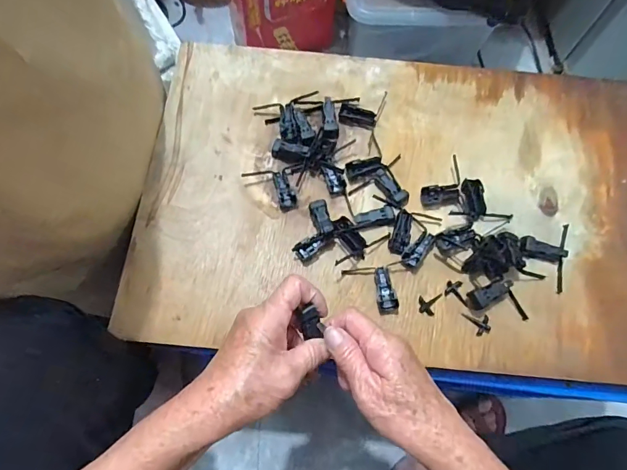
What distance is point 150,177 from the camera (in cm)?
47.4

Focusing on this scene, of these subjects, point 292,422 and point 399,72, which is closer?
point 399,72

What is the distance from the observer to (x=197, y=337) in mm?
416

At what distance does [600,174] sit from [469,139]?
0.165 m

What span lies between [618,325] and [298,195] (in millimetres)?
380

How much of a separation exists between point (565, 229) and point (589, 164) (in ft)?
0.343

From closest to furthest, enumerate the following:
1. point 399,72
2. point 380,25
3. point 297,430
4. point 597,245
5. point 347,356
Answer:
1. point 347,356
2. point 597,245
3. point 399,72
4. point 297,430
5. point 380,25

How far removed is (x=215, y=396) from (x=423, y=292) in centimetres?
26.0

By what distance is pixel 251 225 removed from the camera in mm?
459

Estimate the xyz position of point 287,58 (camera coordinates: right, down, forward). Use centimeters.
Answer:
(-3.5, -23.6, 53.4)

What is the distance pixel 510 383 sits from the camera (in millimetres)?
430

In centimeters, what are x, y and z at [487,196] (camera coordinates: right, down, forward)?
(20.7, -4.6, 47.8)

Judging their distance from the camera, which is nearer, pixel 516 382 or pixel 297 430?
pixel 516 382

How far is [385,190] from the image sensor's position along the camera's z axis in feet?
1.541

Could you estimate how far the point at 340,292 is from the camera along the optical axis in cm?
43.8

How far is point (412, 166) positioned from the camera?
1.630 feet

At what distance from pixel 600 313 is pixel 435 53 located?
59.9 cm

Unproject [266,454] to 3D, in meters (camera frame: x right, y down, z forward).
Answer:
(-0.079, 0.366, 0.668)

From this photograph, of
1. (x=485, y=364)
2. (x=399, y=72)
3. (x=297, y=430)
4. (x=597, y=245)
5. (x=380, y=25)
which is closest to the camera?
(x=485, y=364)

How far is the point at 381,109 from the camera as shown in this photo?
1.686ft

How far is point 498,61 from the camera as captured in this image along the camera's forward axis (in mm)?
929

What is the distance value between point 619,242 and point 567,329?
0.133m

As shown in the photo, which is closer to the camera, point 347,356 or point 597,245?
point 347,356
